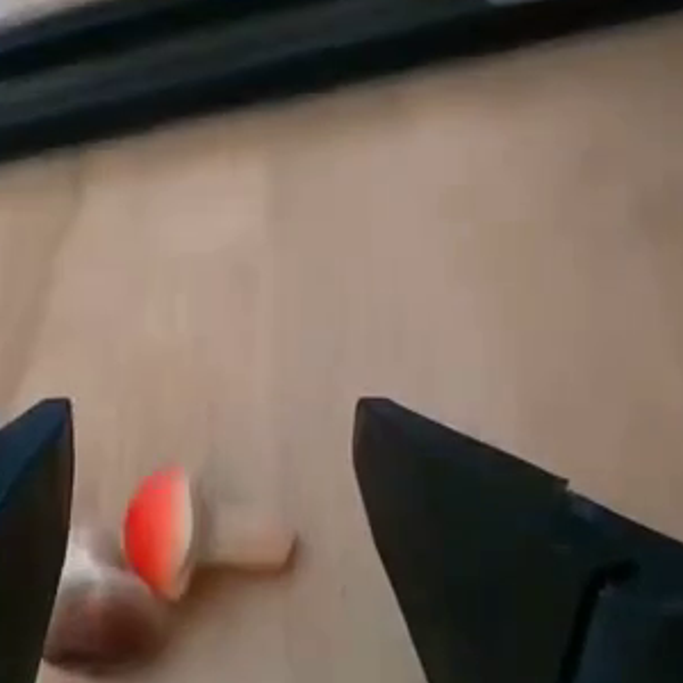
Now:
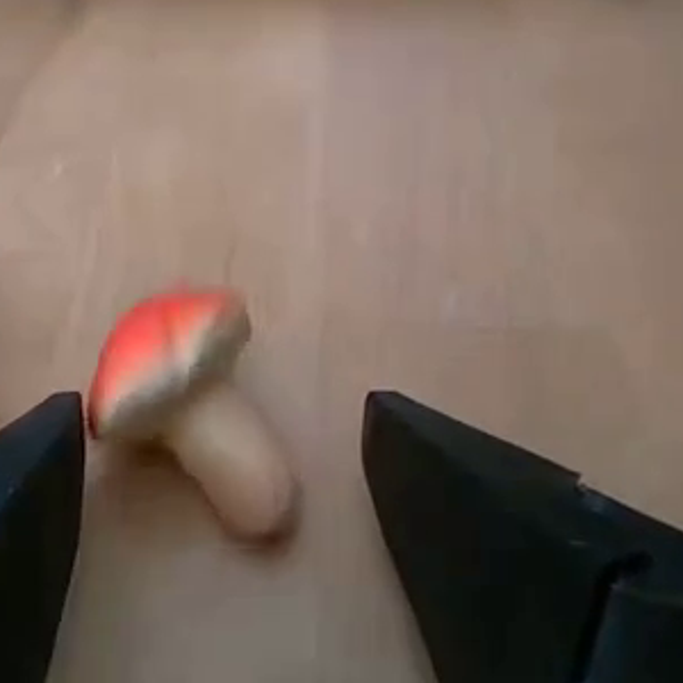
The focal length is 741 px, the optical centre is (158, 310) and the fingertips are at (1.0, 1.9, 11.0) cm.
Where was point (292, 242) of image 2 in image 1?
[262, 382]
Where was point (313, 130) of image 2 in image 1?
[269, 277]
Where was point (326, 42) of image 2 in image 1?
[272, 186]
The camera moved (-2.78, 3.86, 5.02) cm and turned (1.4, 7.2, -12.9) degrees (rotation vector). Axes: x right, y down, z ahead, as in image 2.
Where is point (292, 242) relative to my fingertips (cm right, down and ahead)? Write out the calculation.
In image 1: (262, 382)
Lens distortion: small
Corrected for the turn = (262, 382) rotated by (-1.4, -7.2, 12.9) degrees = (149, 410)
Shift in y = 410 - 242 = 168 px
Pixels from centre = 410 - 310 = 100 px
Depth = (focal length × move down - pixels from centre × move ahead) / shift = (741 × 3.86 - 100 × 5.02) / 168 = (2860.26 - 502) / 168 = 2358.26 / 168 = 14.0 cm
Right of the camera = (x - centre x) × depth / focal length = (292 - 158) × 14.0 / 741 = 2.5 cm
Down from the camera = (y - centre y) × depth / focal length = (242 - 310) × 14.0 / 741 = -1.3 cm
Offset = (right, down, depth) - fingertips = (2.5, -1.3, 14.0) - (1.0, 1.9, 11.0) = (1.5, -3.2, 3.0) cm
Would the fingertips close on that exact spot? no
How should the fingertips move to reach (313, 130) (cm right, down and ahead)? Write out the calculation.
In image 1: (269, 277)
Lens distortion: small
Corrected for the turn = (269, 277) rotated by (-1.4, -7.2, 12.9) degrees = (178, 310)
Shift in y = 310 - 130 = 180 px
Pixels from centre = 310 - 310 = 0 px
Depth = (focal length × move down - pixels from centre × move ahead) / shift = (741 × 3.86 - 0 × 5.02) / 180 = (2860.26 - 0) / 180 = 2860.26 / 180 = 15.9 cm
Right of the camera = (x - centre x) × depth / focal length = (313 - 158) × 15.9 / 741 = 3.3 cm
Down from the camera = (y - centre y) × depth / focal length = (130 - 310) × 15.9 / 741 = -3.9 cm
Offset = (right, down, depth) - fingertips = (3.3, -3.9, 15.9) - (1.0, 1.9, 11.0) = (2.3, -5.8, 4.9) cm
Would the fingertips close on that exact spot? no
